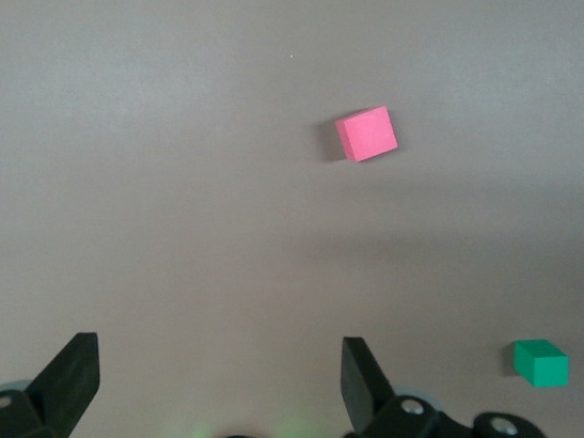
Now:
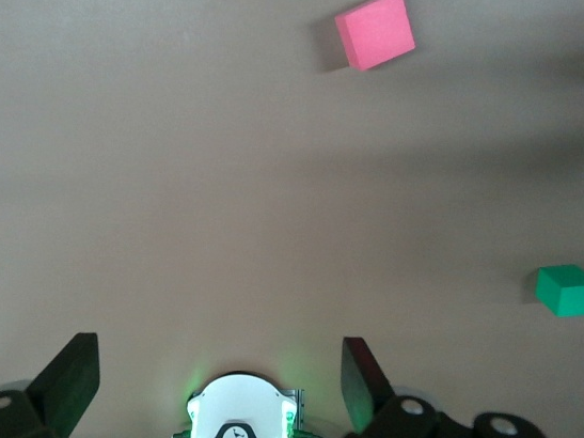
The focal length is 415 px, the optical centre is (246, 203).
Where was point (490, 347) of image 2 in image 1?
hidden
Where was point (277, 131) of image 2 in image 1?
[285, 208]
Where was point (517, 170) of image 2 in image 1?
[486, 251]
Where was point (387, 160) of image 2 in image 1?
[377, 237]
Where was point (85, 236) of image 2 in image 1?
[110, 291]
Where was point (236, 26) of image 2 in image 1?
[258, 123]
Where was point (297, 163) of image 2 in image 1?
[301, 236]
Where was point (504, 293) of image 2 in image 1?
[486, 365]
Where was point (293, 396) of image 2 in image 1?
out of view
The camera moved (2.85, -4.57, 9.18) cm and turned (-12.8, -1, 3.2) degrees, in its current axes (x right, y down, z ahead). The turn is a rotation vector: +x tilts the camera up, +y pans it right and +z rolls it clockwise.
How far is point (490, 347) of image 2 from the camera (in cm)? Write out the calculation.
Same point in image 1: hidden, so can't triangulate
Depth ≈ 65.3 cm
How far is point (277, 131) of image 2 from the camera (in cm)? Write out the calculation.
Same point in image 1: (285, 208)
Lens distortion: small
Without the rotation = (285, 208) rotated by (12.8, 1, -3.2) degrees = (291, 111)
Shift in y = 111 − 131 = -20 px
Pixels from centre = 111 − 203 = -92 px
Depth = (focal length × move down − pixels from centre × move ahead) / shift = (415 × (-4.57) − (-92) × 9.18) / (-20) = (-1896.55 − (-844.56)) / (-20) = -1051.99 / (-20) = 52.6 cm
